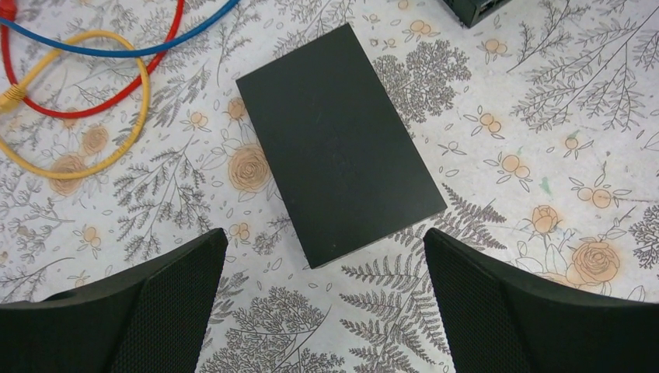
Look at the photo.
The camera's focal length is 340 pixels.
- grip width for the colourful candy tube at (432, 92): No colourful candy tube in this image
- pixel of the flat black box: (338, 144)
